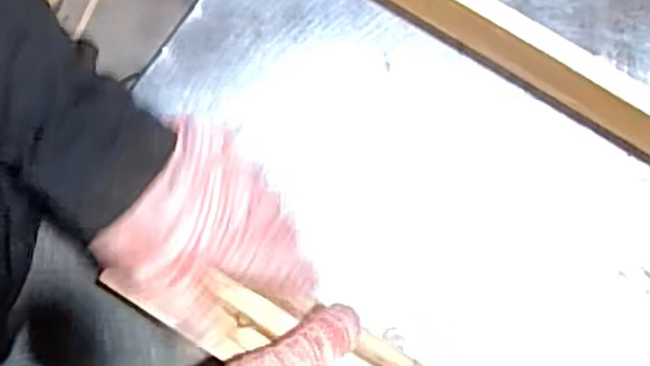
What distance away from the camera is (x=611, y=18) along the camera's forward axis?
0.50 metres

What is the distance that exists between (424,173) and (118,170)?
0.770 ft

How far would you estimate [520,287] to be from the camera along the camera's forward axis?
48.9 cm

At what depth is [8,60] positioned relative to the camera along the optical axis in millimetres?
316

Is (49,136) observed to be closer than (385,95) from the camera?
Yes

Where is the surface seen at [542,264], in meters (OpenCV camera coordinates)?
(0.145, 0.053, 0.490)

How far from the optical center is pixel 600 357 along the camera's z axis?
47.5 cm

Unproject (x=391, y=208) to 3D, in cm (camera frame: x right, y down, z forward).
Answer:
(4.6, 1.7, 50.5)

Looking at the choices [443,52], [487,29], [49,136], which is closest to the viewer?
[49,136]

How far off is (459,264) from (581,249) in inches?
3.18

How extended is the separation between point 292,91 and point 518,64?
157 millimetres

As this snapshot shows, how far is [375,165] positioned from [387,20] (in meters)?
0.10

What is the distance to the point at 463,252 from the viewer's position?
0.50m

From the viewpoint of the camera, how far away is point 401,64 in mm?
508

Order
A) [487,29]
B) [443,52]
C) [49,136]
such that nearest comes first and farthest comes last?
[49,136], [487,29], [443,52]

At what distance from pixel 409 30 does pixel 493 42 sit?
0.211 feet

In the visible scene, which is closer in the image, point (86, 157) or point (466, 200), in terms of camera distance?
point (86, 157)

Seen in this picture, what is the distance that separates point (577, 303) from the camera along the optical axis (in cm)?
48.3

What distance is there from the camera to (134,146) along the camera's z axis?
1.130ft

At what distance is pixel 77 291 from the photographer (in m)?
0.49

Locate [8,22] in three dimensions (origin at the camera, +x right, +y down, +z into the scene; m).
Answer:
(-0.140, -0.071, 0.314)

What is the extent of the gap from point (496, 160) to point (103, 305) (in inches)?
11.15
